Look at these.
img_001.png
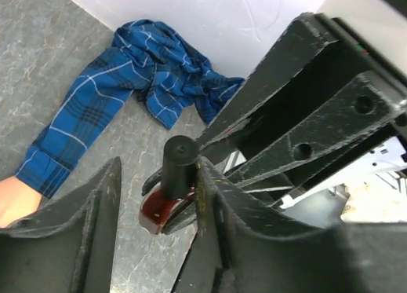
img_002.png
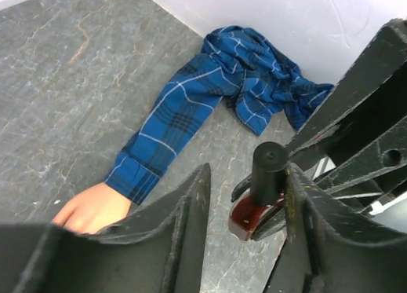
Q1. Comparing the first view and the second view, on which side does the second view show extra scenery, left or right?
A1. Left.

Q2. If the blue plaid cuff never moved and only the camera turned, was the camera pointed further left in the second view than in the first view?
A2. Yes.

